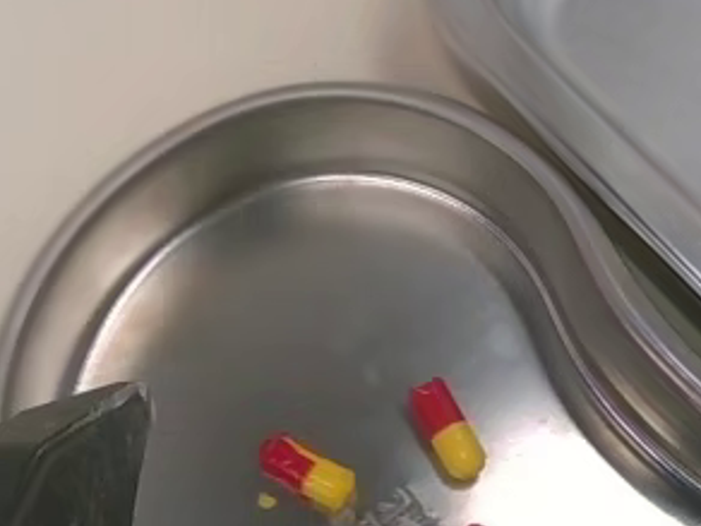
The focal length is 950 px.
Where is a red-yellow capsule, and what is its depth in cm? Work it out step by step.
Position in the image: (445, 426)
Endpoints: (420, 388), (474, 478)
Span in the image = √((474 − 420)² + (478 − 388)²) = 105 px
Actual span ≈ 1.8 cm
Distance from the camera = focal length × actual span ÷ span in the image = 950 × 1.8 ÷ 105 = 16.3 cm
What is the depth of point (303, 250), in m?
0.18
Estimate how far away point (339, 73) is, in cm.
20.6
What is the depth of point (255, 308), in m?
0.17
